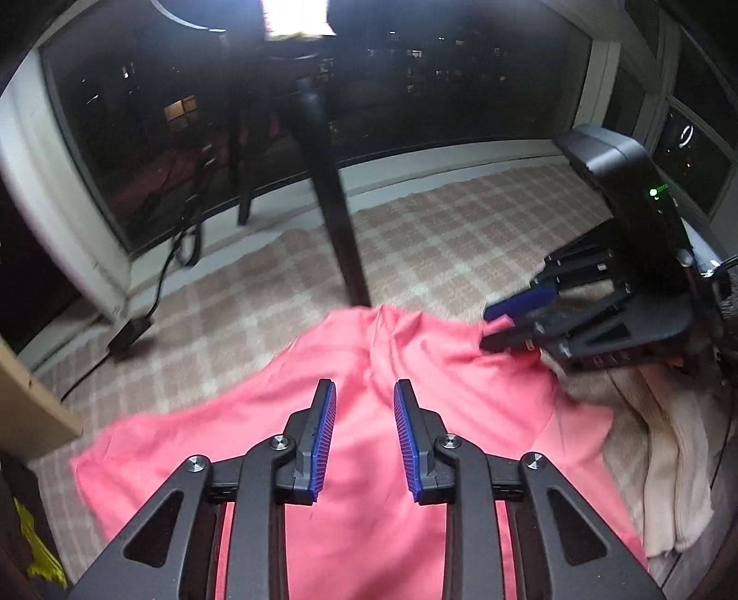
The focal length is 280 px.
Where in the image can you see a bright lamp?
(295, 18)

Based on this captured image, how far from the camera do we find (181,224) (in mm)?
277

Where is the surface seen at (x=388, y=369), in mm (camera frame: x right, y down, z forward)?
(14, 37, 178)

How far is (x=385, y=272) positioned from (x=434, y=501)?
0.681 ft

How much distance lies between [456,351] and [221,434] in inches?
6.55

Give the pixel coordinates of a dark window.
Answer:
(415, 93)

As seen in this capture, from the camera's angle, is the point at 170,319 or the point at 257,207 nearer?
the point at 170,319

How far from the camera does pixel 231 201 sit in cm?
29.9

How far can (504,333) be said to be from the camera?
15.9 cm

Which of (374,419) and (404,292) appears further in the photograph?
(404,292)

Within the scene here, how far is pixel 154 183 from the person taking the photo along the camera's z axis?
0.756 feet

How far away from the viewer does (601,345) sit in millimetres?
85

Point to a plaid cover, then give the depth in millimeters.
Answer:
(461, 221), 293 millimeters

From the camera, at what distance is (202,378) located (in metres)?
0.20

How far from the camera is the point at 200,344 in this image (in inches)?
8.44

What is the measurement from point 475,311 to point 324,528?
0.20 m

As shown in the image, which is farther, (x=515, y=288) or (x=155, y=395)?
(x=515, y=288)

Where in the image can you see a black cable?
[195,249]

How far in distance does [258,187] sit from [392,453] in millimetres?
318

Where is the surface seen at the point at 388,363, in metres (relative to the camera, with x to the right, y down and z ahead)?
(0.015, 0.033, 0.180)

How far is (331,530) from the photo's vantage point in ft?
0.42
